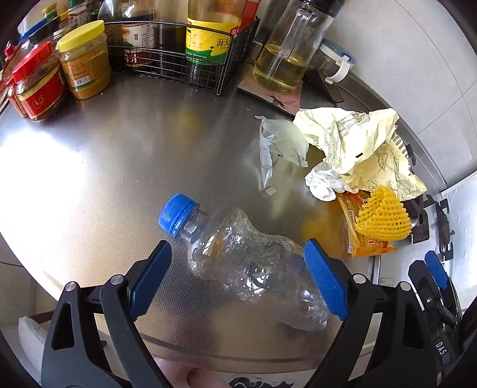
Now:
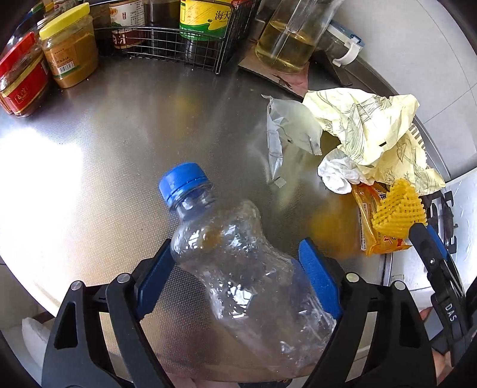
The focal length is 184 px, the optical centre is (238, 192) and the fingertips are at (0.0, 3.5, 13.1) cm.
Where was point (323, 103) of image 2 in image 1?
[310, 121]
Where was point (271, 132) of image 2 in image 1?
[263, 147]
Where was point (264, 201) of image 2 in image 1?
[256, 208]
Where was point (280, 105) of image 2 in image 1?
[272, 125]
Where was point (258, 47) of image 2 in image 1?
[255, 68]
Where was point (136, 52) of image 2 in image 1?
[146, 72]
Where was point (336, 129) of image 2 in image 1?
[321, 144]
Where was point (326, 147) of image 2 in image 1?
[314, 160]
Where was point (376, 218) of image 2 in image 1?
[358, 221]
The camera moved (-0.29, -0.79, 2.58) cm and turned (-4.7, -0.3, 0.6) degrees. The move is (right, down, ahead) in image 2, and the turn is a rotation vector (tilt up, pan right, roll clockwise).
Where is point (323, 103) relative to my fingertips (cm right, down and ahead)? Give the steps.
Same point in image 1: (310, 121)
Lens distortion: too large to triangulate
Estimated depth ≈ 16.0 cm
Right of the camera ≈ 8.7 cm
Down from the camera ≈ -9.2 cm
From the fingertips = (right, down, depth) - fingertips = (8.7, -9.2, 16.0) - (0.0, 3.5, 13.1) = (8.7, -12.7, 2.9) cm
Is that point where the fingertips would close? no
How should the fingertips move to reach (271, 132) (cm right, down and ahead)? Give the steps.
Same point in image 1: (263, 147)
Lens distortion: small
Corrected for the turn = (263, 147) rotated by (4.7, 0.3, -0.6) degrees = (264, 130)
Shift in x = 264 - 271 = -7 px, too small to triangulate
Estimated depth ≈ 15.4 cm
Right of the camera ≈ 2.9 cm
Down from the camera ≈ -5.3 cm
From the fingertips = (right, down, depth) - fingertips = (2.9, -5.3, 15.4) - (0.0, 3.5, 13.1) = (2.9, -8.8, 2.3) cm
Is that point where the fingertips would close? no
